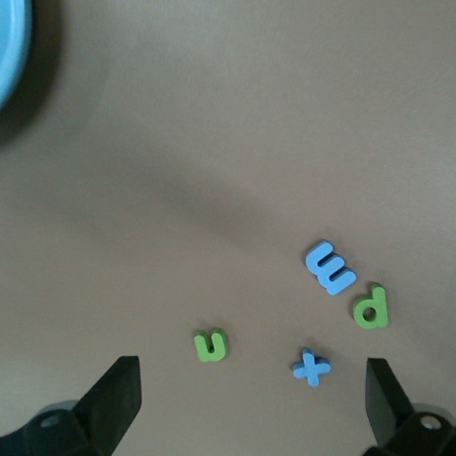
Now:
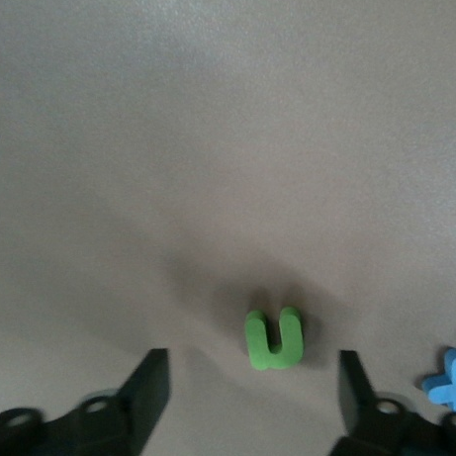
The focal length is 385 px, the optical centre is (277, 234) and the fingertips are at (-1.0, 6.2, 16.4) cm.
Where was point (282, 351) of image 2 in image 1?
[214, 351]
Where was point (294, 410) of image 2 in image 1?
[225, 383]
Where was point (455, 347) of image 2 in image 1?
[307, 347]
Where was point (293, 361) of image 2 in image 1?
[220, 357]
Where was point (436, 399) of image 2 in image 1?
[298, 375]
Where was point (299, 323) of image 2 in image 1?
[221, 337]
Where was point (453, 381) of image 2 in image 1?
[305, 365]
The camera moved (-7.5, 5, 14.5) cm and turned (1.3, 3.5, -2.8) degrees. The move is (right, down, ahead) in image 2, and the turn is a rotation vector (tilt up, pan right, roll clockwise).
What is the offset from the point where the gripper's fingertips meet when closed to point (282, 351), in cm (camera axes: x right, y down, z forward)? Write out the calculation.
Same point in image 1: (214, 351)
Lens distortion: small
Without the rotation = (214, 351) rotated by (-1.3, -3.5, 2.8) degrees = (183, 358)
Parallax in x = 183 - 282 = -99 px
Pixels from centre = 183 - 277 = -94 px
Depth = (focal length · move right - pixels from centre · move ahead) / parallax = (385 · (-7.5) - (-94) · 14.5) / (-99) = (-2887.5 - (-1363)) / (-99) = -1524.5 / (-99) = 15.4 cm
Right of the camera = (x - centre x) · depth / focal length = (282 - 277) · 15.4 / 385 = 0.2 cm
Down from the camera = (y - centre y) · depth / focal length = (351 - 234) · 15.4 / 385 = 4.7 cm
From the fingertips = (right, down, depth) - fingertips = (0.2, 4.7, 15.4) - (-1.0, 6.2, 16.4) = (1.2, -1.5, -1.0) cm
Between the fingers? maybe
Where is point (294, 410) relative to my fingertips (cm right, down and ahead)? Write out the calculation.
Same point in image 1: (225, 383)
Lens distortion: small
Without the rotation = (225, 383) rotated by (-1.3, -3.5, 2.8) degrees = (193, 391)
Parallax in x = 193 - 294 = -101 px
Pixels from centre = 193 - 277 = -84 px
Depth = (focal length · move right - pixels from centre · move ahead) / parallax = (385 · (-7.5) - (-84) · 14.5) / (-101) = (-2887.5 - (-1218)) / (-101) = -1669.5 / (-101) = 16.5 cm
Right of the camera = (x - centre x) · depth / focal length = (294 - 277) · 16.5 / 385 = 0.7 cm
Down from the camera = (y - centre y) · depth / focal length = (410 - 234) · 16.5 / 385 = 7.5 cm
From the fingertips = (right, down, depth) - fingertips = (0.7, 7.5, 16.5) - (-1.0, 6.2, 16.4) = (1.7, 1.3, 0.1) cm
Between the fingers? maybe
